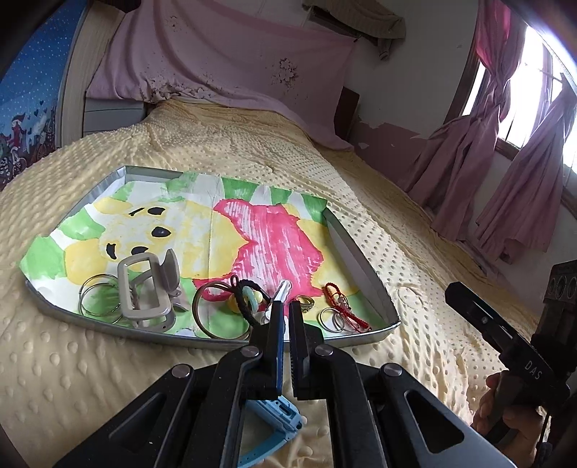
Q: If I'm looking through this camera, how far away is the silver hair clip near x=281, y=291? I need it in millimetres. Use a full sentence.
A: The estimated depth of the silver hair clip near x=281, y=291 from the camera is 210 mm.
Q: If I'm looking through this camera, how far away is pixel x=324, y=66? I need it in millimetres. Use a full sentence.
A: The estimated depth of pixel x=324, y=66 from the camera is 1221 mm.
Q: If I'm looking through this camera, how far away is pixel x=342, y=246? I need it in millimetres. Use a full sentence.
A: The estimated depth of pixel x=342, y=246 from the camera is 323 mm.
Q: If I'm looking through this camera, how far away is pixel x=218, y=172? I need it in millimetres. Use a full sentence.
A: The estimated depth of pixel x=218, y=172 from the camera is 414 mm.
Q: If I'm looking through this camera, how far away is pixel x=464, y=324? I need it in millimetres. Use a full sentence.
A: The estimated depth of pixel x=464, y=324 from the camera is 401 mm.
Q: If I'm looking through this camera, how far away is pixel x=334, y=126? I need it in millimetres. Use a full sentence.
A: The estimated depth of pixel x=334, y=126 from the camera is 1515 mm.
